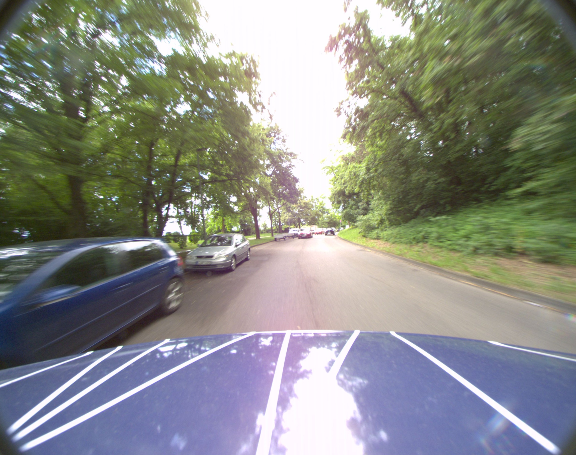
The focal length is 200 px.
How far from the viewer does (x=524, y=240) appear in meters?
5.24

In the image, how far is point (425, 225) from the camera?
34.7ft

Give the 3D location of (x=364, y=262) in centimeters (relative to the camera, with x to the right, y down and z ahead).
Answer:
(338, 146, 913)

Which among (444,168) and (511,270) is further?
(444,168)

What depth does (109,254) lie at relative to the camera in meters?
2.90

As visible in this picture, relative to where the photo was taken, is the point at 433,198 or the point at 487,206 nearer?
the point at 487,206

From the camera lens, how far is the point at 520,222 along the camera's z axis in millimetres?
6597

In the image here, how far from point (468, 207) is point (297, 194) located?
19.6 meters

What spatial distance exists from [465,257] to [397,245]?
13.2ft

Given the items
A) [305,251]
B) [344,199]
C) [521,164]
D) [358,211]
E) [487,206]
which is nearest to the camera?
[521,164]

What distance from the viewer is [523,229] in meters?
5.56

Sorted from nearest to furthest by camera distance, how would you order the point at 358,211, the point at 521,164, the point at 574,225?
1. the point at 574,225
2. the point at 521,164
3. the point at 358,211

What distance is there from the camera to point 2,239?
33.8 feet

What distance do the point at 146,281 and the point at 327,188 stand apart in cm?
3911

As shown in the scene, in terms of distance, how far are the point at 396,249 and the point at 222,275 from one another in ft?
27.6

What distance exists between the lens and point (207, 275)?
300 inches

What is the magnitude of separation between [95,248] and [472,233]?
34.6ft

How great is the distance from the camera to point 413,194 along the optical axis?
37.6ft

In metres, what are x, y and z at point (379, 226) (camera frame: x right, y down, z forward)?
(6.56, -0.20, 14.61)

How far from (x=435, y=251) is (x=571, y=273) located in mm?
3994

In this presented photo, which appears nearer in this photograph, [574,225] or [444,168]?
[574,225]

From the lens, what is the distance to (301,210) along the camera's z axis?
5202 cm

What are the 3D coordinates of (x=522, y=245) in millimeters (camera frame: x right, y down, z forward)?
(5692, 390, 4933)
